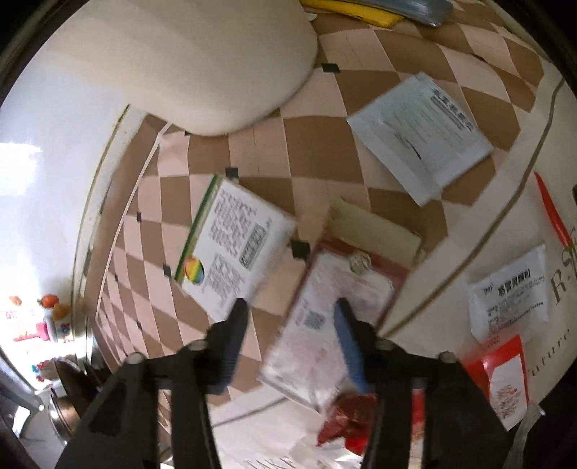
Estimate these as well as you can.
Operator: distance camera the surface at (293,243)
[a] 1.3 inches
[b] 2.7 inches
[c] 5.8 inches
[d] 0.6 inches
Robot: [c]
Operator: Distance of the surface at (295,408) from the lens?
[a] 3.4 inches
[b] 1.2 inches
[c] 5.9 inches
[d] 2.0 inches
Robot: [c]
Operator: Determine whether the surface at (418,385) or the surface at (334,208) is closer to the camera.
[a] the surface at (334,208)
[b] the surface at (418,385)
Robot: [b]
Operator: Need depth of the surface at (256,242) from the camera.
[a] 12.4 inches
[b] 27.1 inches
[c] 2.6 inches
[d] 5.6 inches
Robot: [d]
Operator: Give me the direct distance from the surface at (438,228) to the surface at (413,315).
[a] 1.0 inches
[b] 2.3 inches
[c] 1.5 inches
Robot: [b]
Operator: Let me know whether the surface at (438,228) is farther from the camera than 3.1 inches.
[a] No
[b] Yes
Robot: [b]
Operator: Where along the depth axis is the surface at (413,315), counting from the camera?
[a] 4.7 inches
[b] 10.9 inches
[c] 7.2 inches
Robot: [a]
Operator: Straight-line distance, the surface at (334,208) to the surface at (295,408)?
[a] 1.7 inches
[b] 3.3 inches
[c] 6.5 inches
Robot: [c]
